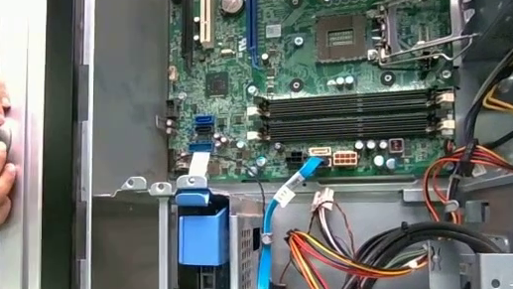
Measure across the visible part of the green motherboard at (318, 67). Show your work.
True size ≈ 24.2 cm
Edges: (170, 67), (452, 67)
Apparent size = 452 - 170 = 282 px
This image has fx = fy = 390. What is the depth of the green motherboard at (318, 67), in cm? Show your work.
Distance from the camera = focal length × true size / apparent size = 390 × 24.2 / 282 = 33.5 cm
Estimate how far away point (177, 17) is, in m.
0.374
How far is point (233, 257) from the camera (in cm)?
21.5
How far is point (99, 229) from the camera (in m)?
0.262
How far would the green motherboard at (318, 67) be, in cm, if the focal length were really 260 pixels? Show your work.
Distance from the camera = focal length × true size / apparent size = 260 × 24.2 / 282 = 22.3 cm
